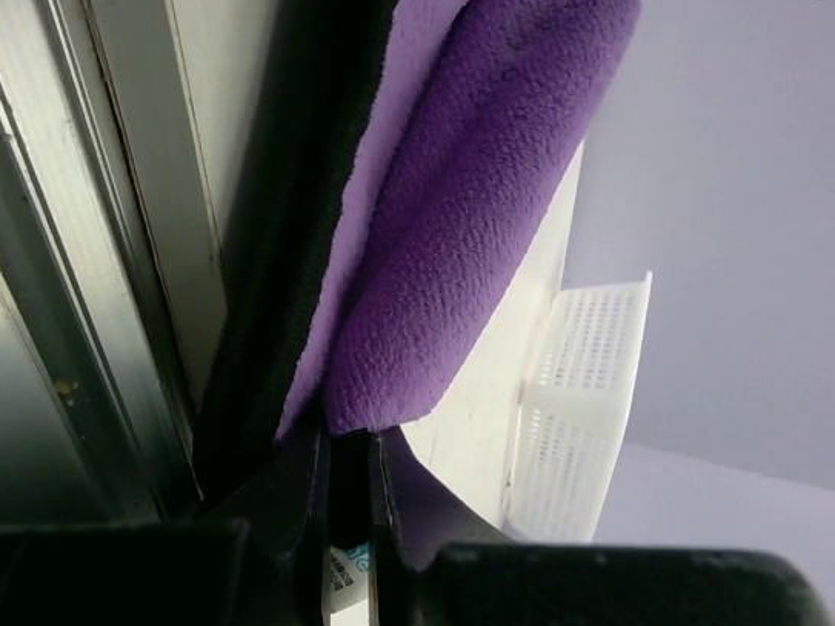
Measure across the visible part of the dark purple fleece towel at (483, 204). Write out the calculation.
Actual size ≈ 3.7 cm
Edges: (394, 160), (536, 230)
Size in pixels = sqrt((536 - 394)^2 + (230 - 160)^2) = 158 px
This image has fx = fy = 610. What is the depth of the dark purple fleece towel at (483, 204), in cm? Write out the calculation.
Distance = focal length * actual size / size in pixels = 610 * 3.7 / 158 = 14.3 cm
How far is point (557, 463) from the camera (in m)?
0.681
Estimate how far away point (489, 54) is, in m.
0.143
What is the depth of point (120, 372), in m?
0.094
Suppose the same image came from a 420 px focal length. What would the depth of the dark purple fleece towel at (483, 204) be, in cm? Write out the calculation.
Distance = focal length * actual size / size in pixels = 420 * 3.7 / 158 = 9.8 cm
